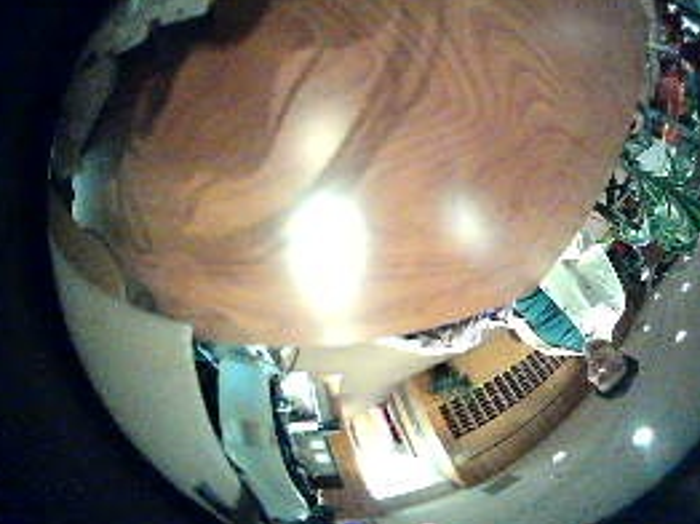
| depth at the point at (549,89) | 51 mm |
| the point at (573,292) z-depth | 420 mm |
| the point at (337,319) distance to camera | 191 mm |
